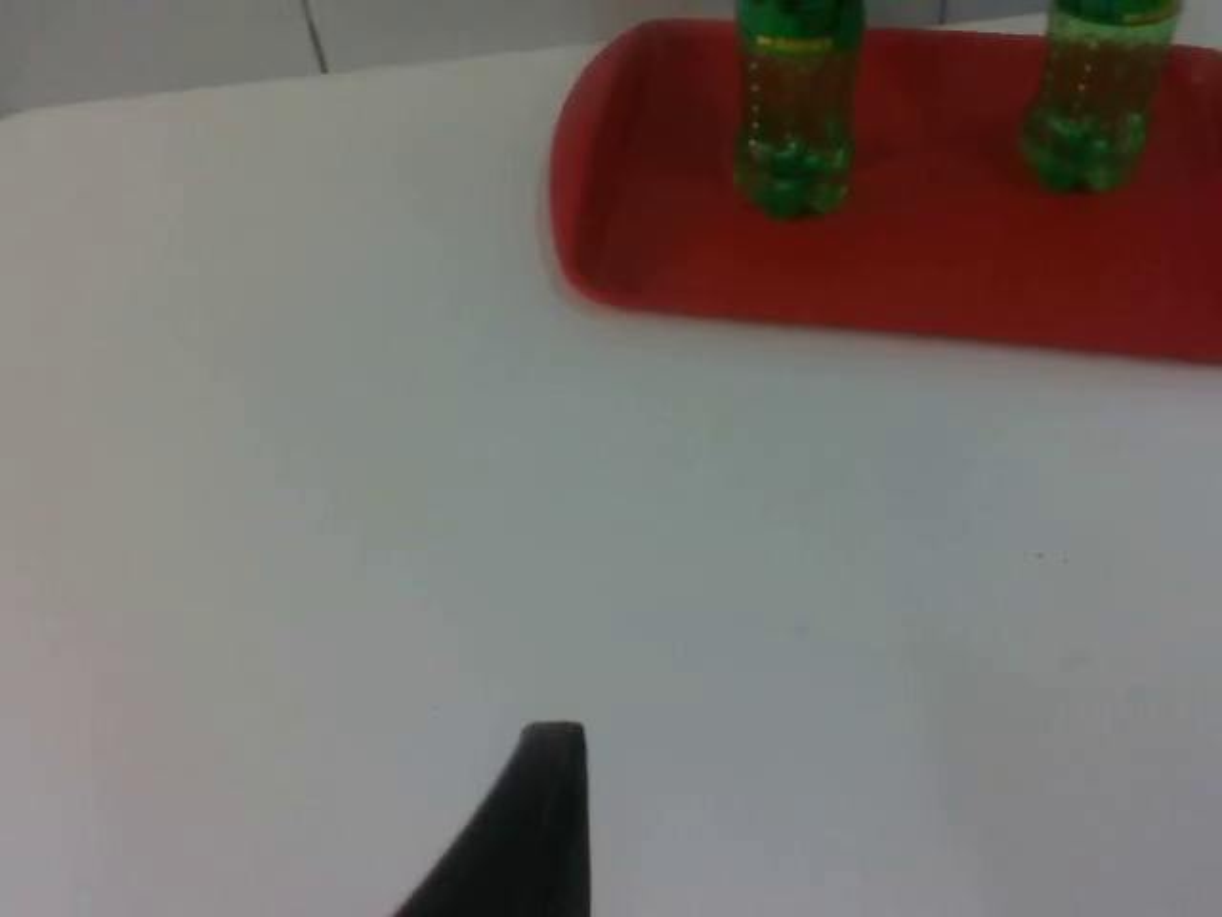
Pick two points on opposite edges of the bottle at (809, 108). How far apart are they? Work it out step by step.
True size ≈ 5.3 cm
Endpoints: (746, 107), (853, 109)
Size in the image = √((853 − 746)² + (109 − 107)²) = 107 px
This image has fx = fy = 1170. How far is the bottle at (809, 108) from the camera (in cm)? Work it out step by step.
Depth = focal length × true size / size in the image = 1170 × 5.3 / 107 = 58.0 cm
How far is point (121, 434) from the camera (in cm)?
54.4
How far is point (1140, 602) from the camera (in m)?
0.465
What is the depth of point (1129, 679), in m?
0.444
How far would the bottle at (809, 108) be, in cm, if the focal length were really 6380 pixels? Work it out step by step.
Depth = focal length × true size / size in the image = 6380 × 5.3 / 107 = 316.0 cm
